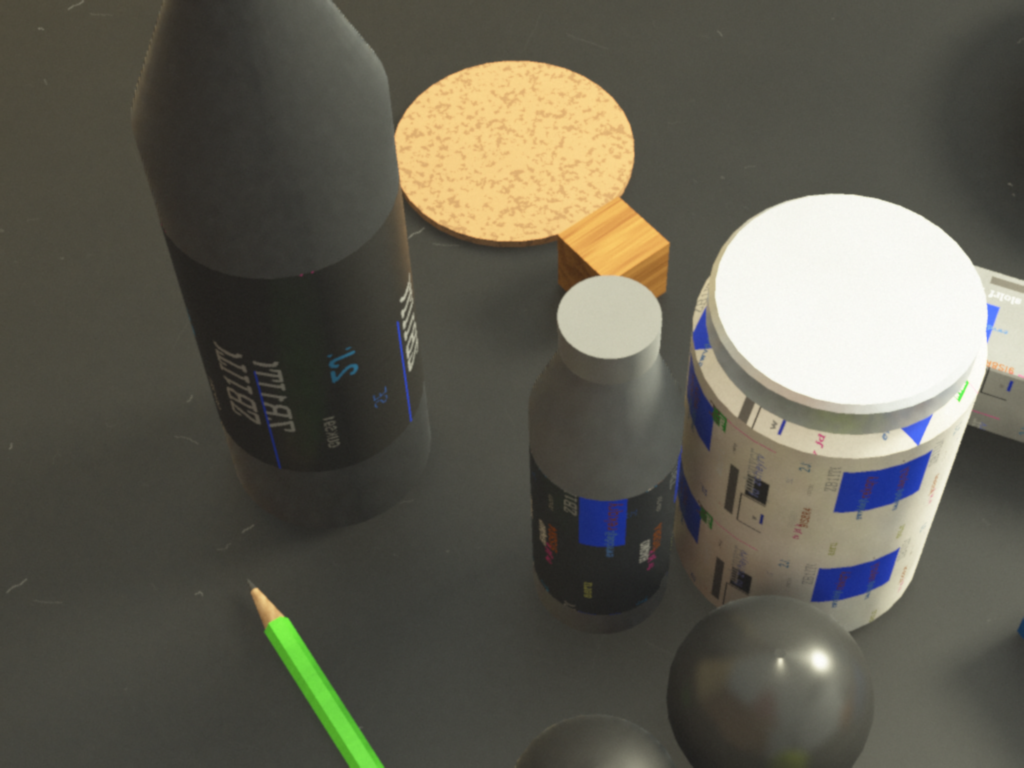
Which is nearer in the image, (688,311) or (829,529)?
(829,529)

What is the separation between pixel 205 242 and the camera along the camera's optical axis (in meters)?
0.501

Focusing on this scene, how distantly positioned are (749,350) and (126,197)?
33.6 cm

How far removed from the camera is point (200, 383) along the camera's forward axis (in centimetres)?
67.1

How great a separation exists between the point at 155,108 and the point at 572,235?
228mm

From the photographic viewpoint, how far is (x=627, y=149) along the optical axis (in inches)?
28.72

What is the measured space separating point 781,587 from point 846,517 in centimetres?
5.1

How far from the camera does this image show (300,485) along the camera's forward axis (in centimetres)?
60.8

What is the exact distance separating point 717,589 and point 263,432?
0.166 m

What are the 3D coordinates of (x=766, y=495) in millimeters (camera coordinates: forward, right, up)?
(527, 79, -34)

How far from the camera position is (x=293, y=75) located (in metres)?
0.464

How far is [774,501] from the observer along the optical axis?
527 millimetres

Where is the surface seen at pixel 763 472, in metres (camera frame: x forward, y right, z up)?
(0.518, 0.076, -0.027)

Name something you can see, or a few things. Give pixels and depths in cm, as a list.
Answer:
- bottle [604,459]: 51.2 cm
- jar [825,404]: 48.6 cm

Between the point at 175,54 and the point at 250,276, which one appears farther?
the point at 250,276

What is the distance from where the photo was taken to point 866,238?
1.702 feet

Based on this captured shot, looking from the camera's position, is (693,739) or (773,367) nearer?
(773,367)

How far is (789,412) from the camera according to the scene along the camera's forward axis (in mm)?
493
